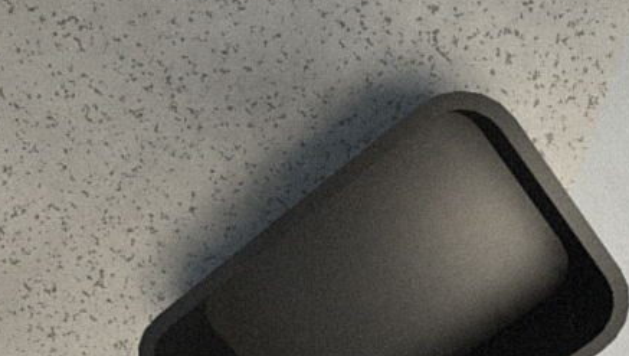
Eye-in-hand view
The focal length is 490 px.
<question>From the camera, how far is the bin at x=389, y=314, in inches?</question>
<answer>10.8 inches.</answer>
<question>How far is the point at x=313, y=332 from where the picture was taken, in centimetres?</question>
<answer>28.4 centimetres.</answer>
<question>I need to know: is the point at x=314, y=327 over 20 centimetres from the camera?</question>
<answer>Yes.</answer>
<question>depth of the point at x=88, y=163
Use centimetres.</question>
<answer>29.8 centimetres.</answer>
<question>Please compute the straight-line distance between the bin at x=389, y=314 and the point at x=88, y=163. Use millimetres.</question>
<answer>185 millimetres.</answer>
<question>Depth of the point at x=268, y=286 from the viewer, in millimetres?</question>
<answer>285 millimetres.</answer>
